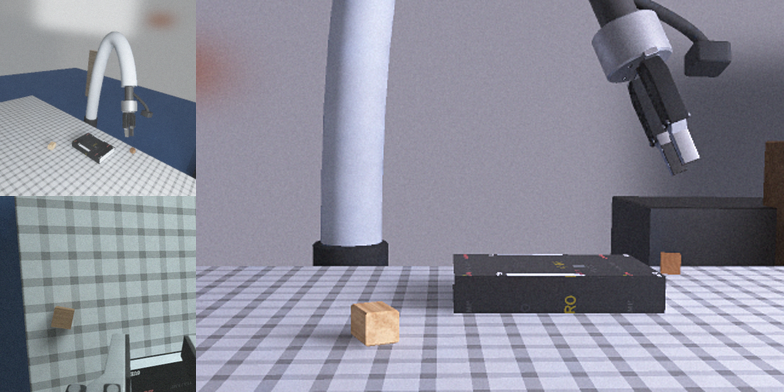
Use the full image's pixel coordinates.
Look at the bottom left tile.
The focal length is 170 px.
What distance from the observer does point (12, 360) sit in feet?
3.457

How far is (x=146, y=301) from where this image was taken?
22.8 centimetres

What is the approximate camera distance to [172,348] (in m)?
0.234

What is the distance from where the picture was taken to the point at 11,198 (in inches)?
40.86

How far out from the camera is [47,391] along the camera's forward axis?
8.45 inches

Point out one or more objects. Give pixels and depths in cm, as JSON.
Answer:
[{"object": "cube", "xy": [62, 317], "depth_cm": 19.5}]

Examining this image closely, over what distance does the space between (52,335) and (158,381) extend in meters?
0.138

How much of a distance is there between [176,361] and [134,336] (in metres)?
0.061

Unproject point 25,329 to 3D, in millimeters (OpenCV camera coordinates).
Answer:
(-81, 40, 212)

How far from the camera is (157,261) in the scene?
9.02 inches

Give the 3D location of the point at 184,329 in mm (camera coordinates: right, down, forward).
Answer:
(125, 51, 236)

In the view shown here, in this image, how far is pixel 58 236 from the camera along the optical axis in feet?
0.699

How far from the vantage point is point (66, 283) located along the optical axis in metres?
0.215
